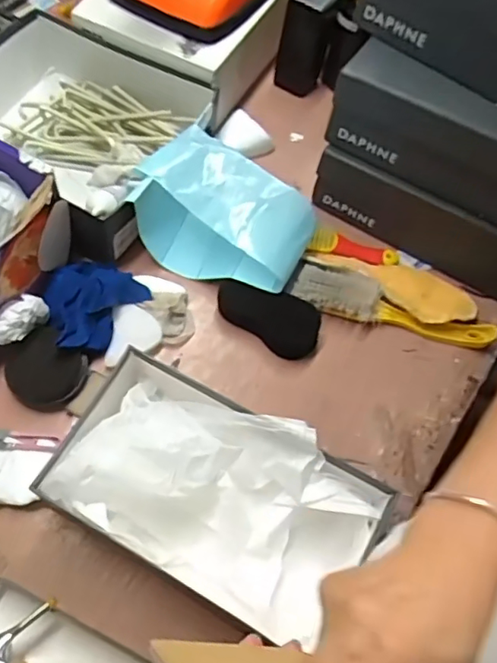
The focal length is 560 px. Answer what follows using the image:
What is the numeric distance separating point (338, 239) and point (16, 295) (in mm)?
403

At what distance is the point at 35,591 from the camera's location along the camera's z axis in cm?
51.0

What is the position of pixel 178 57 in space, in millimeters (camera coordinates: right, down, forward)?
(-94, -342, 729)

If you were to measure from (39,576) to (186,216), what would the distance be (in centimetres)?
42.8

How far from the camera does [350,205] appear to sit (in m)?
0.75

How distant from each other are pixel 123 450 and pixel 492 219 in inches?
18.40

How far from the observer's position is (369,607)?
28.5cm

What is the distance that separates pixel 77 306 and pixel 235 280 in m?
0.19

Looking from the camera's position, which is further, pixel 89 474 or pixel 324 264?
pixel 324 264

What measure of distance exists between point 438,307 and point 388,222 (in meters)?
0.12

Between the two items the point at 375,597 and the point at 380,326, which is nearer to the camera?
the point at 375,597

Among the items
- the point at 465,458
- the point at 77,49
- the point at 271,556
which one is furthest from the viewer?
the point at 77,49

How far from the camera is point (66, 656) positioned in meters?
0.49

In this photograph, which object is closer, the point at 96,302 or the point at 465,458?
the point at 465,458

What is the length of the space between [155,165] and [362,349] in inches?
12.79

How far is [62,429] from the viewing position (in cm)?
59.4

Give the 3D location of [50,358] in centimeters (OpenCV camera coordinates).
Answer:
(-22.7, 3.2, 60.6)

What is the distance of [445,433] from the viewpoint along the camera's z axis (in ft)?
2.14

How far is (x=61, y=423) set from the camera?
1.957ft

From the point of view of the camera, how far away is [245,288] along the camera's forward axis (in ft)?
2.23

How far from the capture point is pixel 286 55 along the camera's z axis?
83.8 cm

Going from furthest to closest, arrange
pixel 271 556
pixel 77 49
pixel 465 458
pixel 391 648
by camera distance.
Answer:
pixel 77 49 > pixel 271 556 > pixel 465 458 > pixel 391 648

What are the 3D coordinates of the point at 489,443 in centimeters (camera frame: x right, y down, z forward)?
(14.2, 7.0, 36.2)
